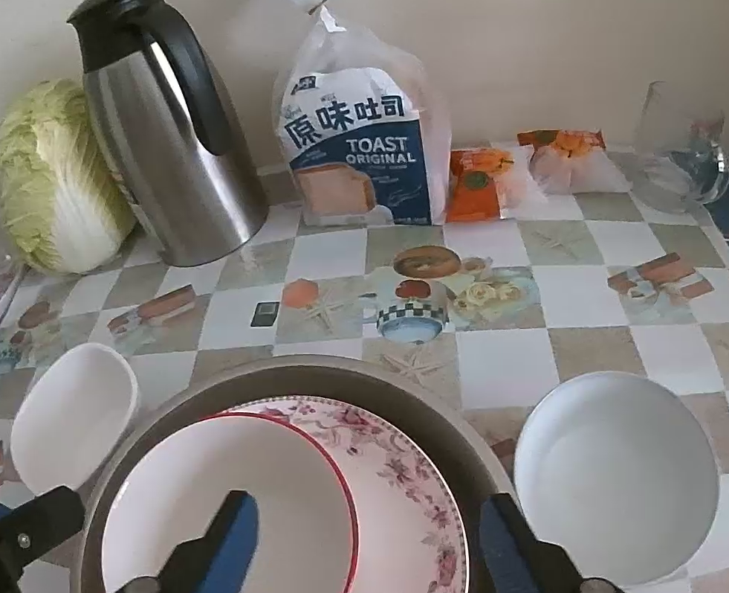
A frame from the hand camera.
Comparing how far the floral plate at 417,495 and the cabbage at 53,182 are from the camera, the farther is the cabbage.
The estimated distance from the round white bowl at 617,487 to the steel basin at 476,450 is 9 centimetres.
Measured point to point, the steel thermos jug at 179,152 and the floral plate at 417,495 are 32 centimetres apart.
Between the steel basin at 476,450 and the steel thermos jug at 179,152, the greater distance from the camera belongs to the steel thermos jug.
The distance between the lens and the toast bag at 357,152 is 35 centimetres.
